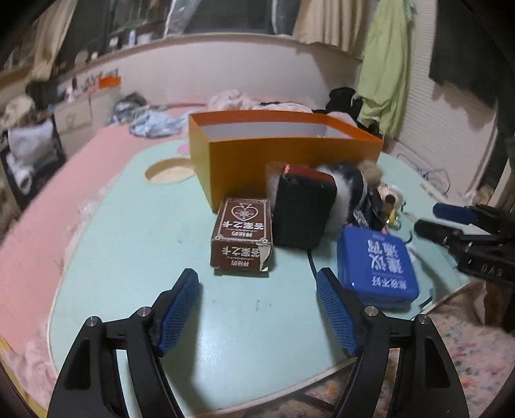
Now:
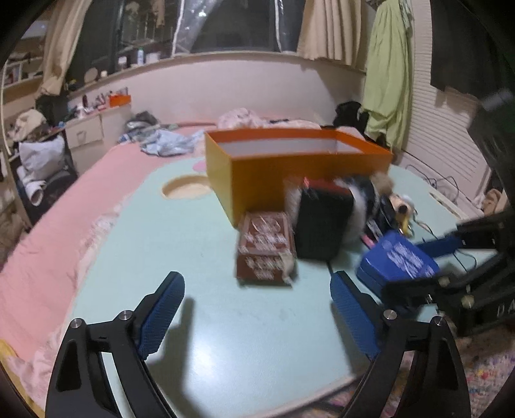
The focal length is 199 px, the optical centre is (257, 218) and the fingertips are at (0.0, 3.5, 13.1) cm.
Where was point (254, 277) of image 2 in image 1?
[229, 265]
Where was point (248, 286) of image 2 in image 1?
[223, 273]
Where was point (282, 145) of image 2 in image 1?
[269, 128]
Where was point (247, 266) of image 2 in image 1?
[222, 253]
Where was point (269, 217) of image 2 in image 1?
[248, 203]
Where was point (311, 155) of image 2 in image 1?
[297, 140]
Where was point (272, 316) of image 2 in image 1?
[247, 305]
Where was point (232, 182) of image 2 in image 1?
[210, 166]
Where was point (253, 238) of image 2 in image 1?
[230, 224]
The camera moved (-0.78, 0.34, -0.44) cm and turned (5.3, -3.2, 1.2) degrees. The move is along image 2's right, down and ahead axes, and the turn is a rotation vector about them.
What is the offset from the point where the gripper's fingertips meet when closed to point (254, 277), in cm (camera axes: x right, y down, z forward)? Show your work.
In image 1: (229, 265)
Lens distortion: small
Without the rotation = (229, 265) rotated by (-5.3, 3.2, -1.2) degrees = (241, 285)
Shift in x = 241 - 254 = -13 px
Pixels from centre = 241 - 257 = -16 px
Depth = (focal length * move right - pixels from centre * move ahead) / shift = (199 * (-0.78) - (-16) * (-0.44)) / (-13) = (-155.22 - 7.04) / (-13) = -162.26 / (-13) = 12.5 cm
Right of the camera = (x - centre x) * depth / focal length = (254 - 257) * 12.5 / 199 = -0.2 cm
Down from the camera = (y - centre y) * depth / focal length = (277 - 218) * 12.5 / 199 = 3.7 cm
From the fingertips = (right, down, depth) - fingertips = (-0.2, 3.7, 12.5) - (0.0, 3.5, 13.1) = (-0.2, 0.2, -0.6) cm
Between the fingers? yes
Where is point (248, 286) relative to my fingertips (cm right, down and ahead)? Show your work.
In image 1: (223, 273)
Lens distortion: too large to triangulate
Depth by eye: about 13.3 cm
Right of the camera: about -0.6 cm
Down from the camera: about 4.7 cm
From the fingertips = (right, down, depth) - fingertips = (-0.6, 4.7, 13.3) - (0.0, 3.5, 13.1) = (-0.6, 1.2, 0.2) cm
Between the fingers? maybe
